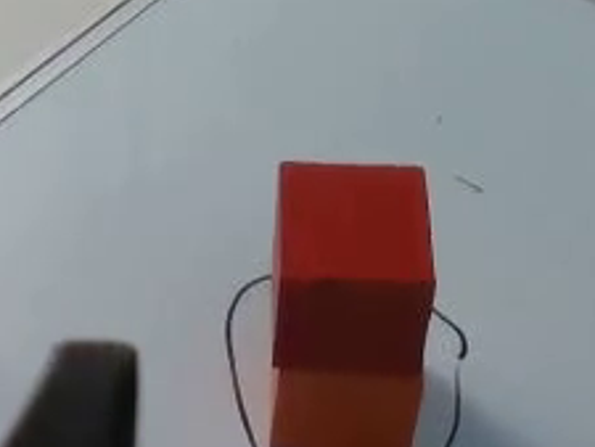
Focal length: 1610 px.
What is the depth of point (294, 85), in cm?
71.4
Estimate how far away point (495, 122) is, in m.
0.698
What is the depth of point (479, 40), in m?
0.738
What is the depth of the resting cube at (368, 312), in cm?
50.6
